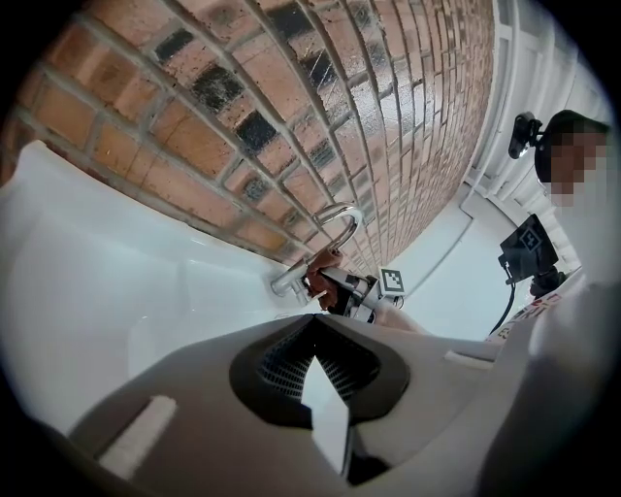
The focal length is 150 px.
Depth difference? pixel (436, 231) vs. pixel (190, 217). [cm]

Pixel (436, 231) is farther from the camera than pixel (190, 217) by 109.4 centimetres.

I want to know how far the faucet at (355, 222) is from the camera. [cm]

The distance between the lens and the faucet at (355, 222) is 27.5 centimetres.

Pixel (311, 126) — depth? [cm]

The range from the camera to pixel (311, 126) is 18.1 centimetres.

